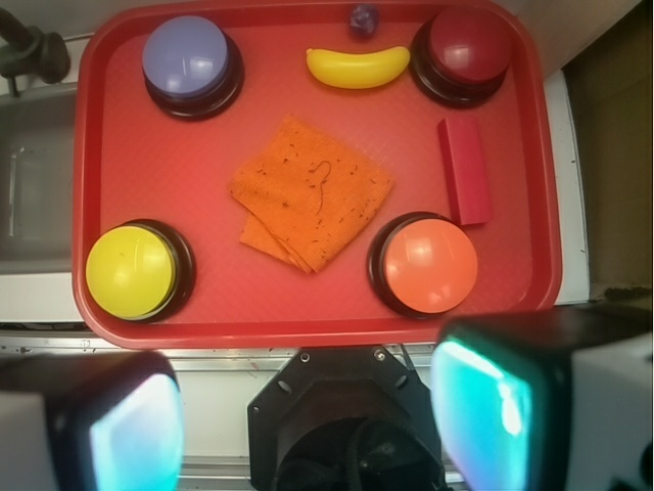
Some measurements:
Q1. In this picture, how far from the camera is the yellow banana? Reply in plain English.
A1. Its depth is about 0.287m.

Q2. Measure the width of the folded orange cloth from the image. Reply in plain English.
A2. 0.118m, roughly.

Q3. Which is more close to camera, the yellow button @ <131, 271> or the small purple ball? Reply in plain English.
A3. Closer: the yellow button

